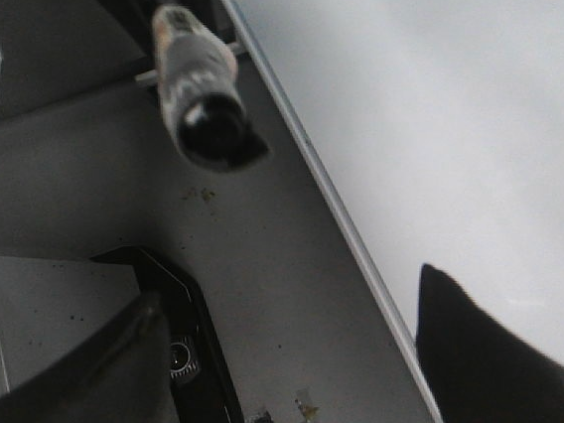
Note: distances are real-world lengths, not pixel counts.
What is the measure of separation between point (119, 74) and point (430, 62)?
101.6cm

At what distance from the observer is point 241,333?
1.06 m

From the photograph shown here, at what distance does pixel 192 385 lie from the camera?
2.908ft

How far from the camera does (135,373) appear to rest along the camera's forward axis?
92mm

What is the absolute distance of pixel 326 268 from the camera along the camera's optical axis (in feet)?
3.64

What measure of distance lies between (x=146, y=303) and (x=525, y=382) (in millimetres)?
71

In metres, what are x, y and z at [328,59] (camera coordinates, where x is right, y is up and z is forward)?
(0.042, 0.138, 0.438)

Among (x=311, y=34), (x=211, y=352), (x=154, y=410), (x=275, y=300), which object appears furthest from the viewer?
(x=275, y=300)

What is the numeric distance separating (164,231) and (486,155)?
2.981ft

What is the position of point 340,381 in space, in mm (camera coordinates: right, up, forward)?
(120, -350, 1027)

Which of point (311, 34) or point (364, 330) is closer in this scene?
point (311, 34)

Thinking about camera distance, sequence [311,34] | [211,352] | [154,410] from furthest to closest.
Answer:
1. [211,352]
2. [311,34]
3. [154,410]

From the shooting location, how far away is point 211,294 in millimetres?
1090

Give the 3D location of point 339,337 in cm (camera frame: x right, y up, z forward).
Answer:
(12.2, -26.7, 105.8)

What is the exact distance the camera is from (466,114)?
340 mm

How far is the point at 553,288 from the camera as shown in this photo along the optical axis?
312 millimetres

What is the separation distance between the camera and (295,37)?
1.535ft

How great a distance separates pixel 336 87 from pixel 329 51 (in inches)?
1.33

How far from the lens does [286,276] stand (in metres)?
1.10

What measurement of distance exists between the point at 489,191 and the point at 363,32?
0.17 meters

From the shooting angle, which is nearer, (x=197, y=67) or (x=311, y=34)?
(x=197, y=67)

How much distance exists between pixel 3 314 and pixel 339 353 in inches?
26.77

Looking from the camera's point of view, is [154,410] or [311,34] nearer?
[154,410]
